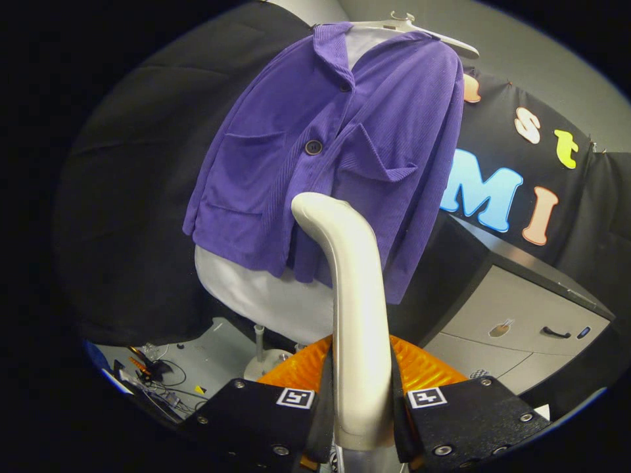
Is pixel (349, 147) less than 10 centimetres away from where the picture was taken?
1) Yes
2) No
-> 2
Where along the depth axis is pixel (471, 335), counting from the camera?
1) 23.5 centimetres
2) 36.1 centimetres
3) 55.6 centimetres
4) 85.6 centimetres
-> 1
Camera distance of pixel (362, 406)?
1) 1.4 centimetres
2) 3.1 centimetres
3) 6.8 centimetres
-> 3
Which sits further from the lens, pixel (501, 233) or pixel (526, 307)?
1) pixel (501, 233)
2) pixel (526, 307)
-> 1
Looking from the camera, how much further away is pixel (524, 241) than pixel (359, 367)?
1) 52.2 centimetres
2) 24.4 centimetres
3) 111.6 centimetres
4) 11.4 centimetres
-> 1
